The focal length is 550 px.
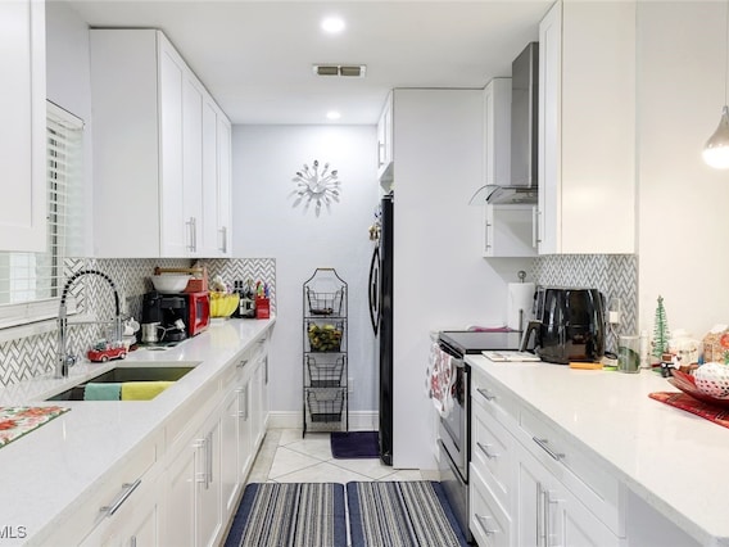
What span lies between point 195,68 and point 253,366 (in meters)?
1.84

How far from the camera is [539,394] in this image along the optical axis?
6.27 feet

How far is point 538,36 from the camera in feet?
9.09

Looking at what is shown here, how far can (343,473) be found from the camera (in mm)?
3632

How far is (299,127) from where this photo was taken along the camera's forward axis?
4579 mm

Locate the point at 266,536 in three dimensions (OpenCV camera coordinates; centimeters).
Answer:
(-50, 133, 279)

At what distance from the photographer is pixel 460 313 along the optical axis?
3718mm

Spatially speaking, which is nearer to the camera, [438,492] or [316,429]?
[438,492]

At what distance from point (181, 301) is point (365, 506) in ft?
5.28

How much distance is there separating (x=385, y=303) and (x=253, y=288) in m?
1.38

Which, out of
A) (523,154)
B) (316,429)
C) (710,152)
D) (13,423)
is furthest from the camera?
(316,429)

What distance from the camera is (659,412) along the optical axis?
1690mm

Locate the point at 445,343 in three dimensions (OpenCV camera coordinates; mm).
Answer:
(468, 403, 3201)

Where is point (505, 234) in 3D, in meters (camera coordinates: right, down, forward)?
(0.90, -0.25, 3.58)

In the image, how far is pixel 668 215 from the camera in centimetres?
237

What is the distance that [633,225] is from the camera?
7.98 feet

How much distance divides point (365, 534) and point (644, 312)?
5.64 feet

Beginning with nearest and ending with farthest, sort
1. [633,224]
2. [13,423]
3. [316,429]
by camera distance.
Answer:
[13,423]
[633,224]
[316,429]

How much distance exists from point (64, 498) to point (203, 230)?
2.64m

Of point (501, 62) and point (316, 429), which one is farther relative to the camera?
point (316, 429)

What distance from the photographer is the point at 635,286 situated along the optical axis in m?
2.42

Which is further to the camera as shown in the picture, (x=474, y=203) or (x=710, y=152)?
(x=474, y=203)

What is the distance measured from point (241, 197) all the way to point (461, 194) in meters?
1.89
